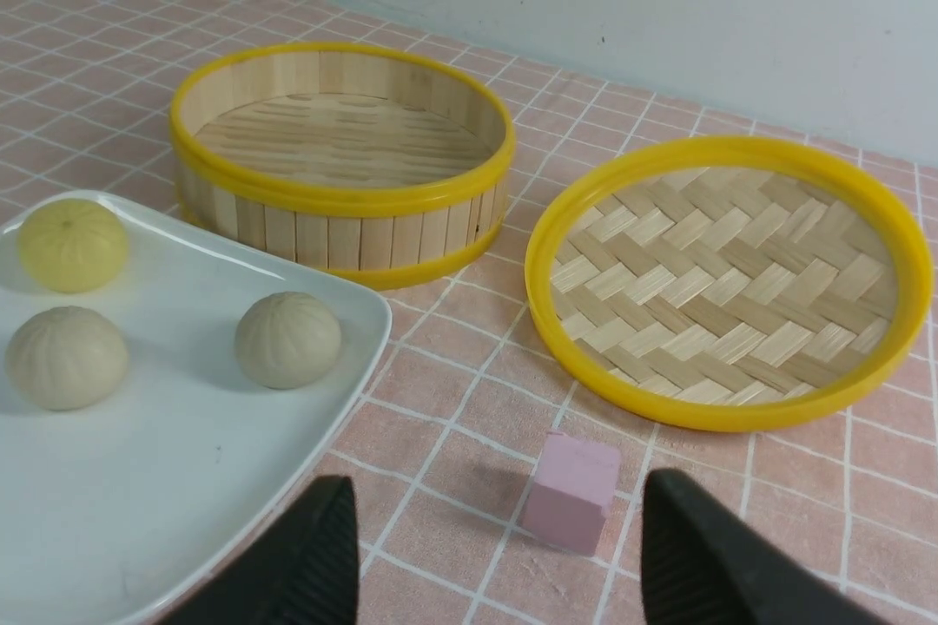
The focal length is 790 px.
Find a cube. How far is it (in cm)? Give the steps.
Location: (571, 493)
Opposite edges: (555, 545), (588, 441)
Size in pixels = √((588 - 555)² + (545 - 441)²) = 109 px
Real size ≈ 4.8 cm
Depth = focal length · real size / size in pixels = 790 · 4.8 / 109 = 34.8 cm
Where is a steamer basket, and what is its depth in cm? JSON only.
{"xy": [343, 141], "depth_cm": 56.6}
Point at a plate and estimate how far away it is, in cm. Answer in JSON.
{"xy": [73, 510], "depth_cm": 33.3}
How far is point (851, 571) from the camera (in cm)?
35.6
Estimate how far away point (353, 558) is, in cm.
11.5
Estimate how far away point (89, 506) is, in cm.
33.5
